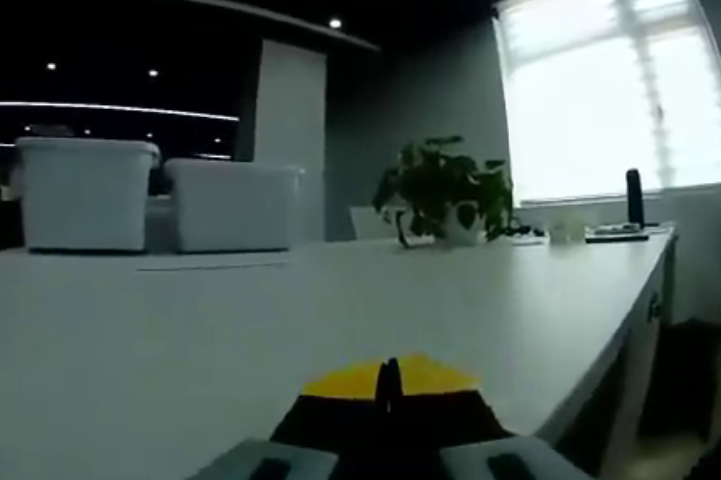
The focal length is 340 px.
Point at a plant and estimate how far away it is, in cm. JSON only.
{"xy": [431, 179], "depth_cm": 92.9}
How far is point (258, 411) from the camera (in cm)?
11.2
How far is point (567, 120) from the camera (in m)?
2.19
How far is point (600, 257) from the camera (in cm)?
48.3
